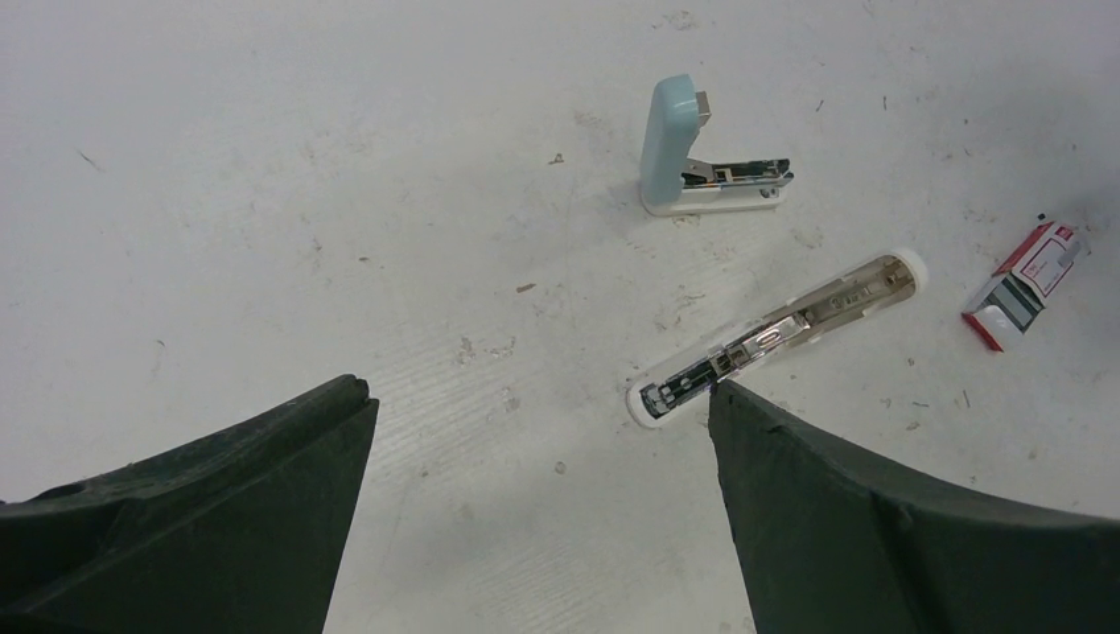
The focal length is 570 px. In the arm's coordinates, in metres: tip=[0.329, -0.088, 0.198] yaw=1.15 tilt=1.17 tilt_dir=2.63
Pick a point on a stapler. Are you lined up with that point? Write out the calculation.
Stapler: at (678, 197)
Spot straight below the gripper: (482, 441)
Gap right in the image ≈ 0.112 m
Gap up in the image ≈ 0.150 m
Image right, in the arm's axes = (cos(yaw), sin(yaw)) = (cos(1.15), sin(1.15)) = (0.408, 0.913)
Image up, in the arm's axes = (-sin(yaw), cos(yaw)) = (-0.913, 0.408)
Move = gap right * image right + gap up * image up = 0.112 * (0.408, 0.913) + 0.150 * (-0.913, 0.408) = (-0.091, 0.163) m
Goal = tip + move = (0.329, -0.088) + (-0.091, 0.163) = (0.238, 0.075) m
Length of the move = sqrt((-0.091)^2 + 0.163^2) = 0.187 m
Lined up (within 0.02 m)? 0.187 >= 0.02, so no
